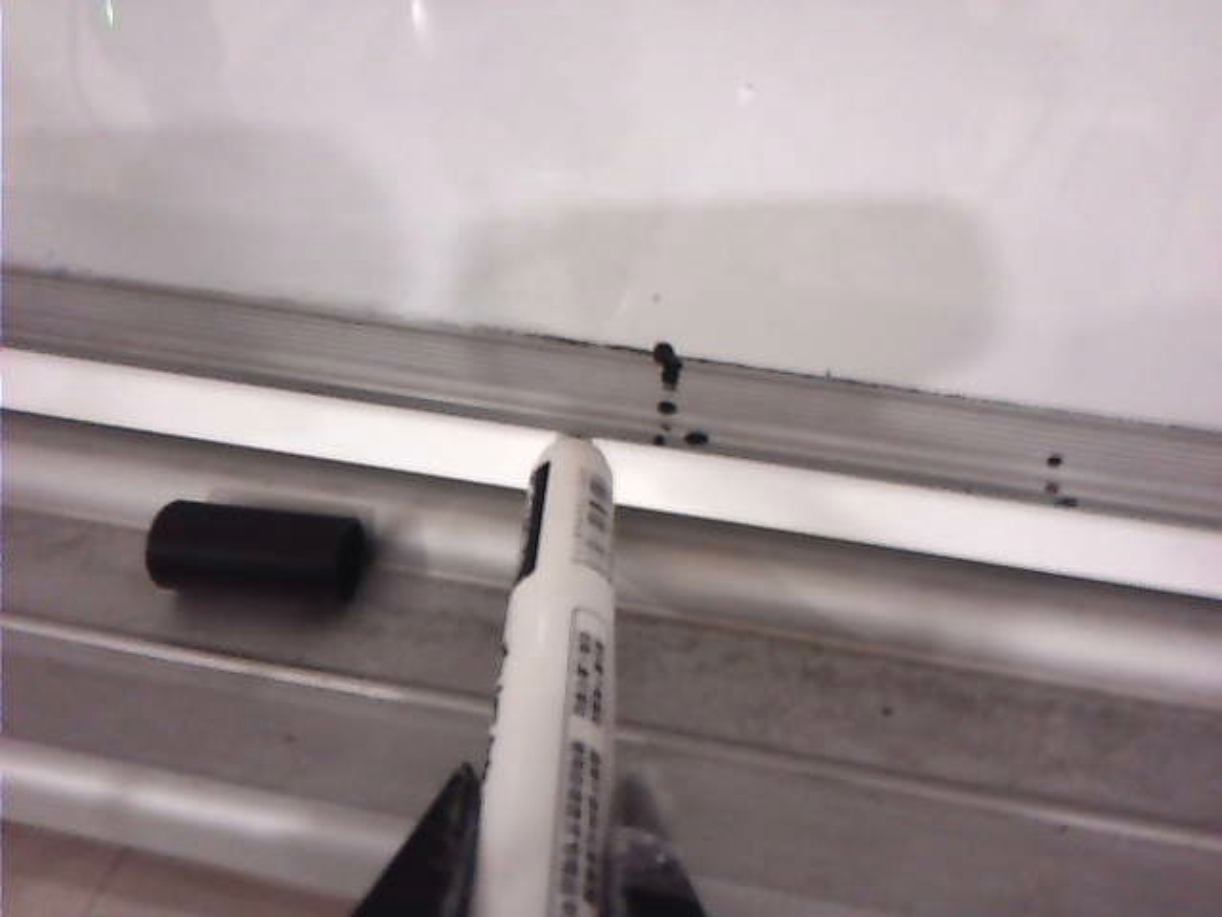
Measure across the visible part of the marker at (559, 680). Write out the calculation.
Real size ≈ 1.4 cm
Edge pixels: (502, 675), (614, 686)
Size in pixels = sqrt((614 - 502)^2 + (686 - 675)^2) = 113 px
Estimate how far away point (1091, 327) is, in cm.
12.5
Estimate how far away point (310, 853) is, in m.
0.116
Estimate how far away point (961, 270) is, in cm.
12.3
